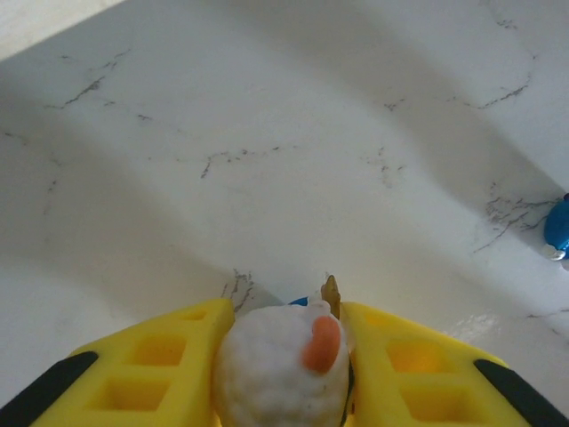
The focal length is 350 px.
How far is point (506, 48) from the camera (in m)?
0.112
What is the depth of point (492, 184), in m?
0.111
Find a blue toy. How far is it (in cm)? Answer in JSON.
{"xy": [559, 227], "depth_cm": 10.5}
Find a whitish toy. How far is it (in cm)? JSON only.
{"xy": [283, 370], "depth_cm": 6.4}
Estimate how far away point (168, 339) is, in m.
0.071
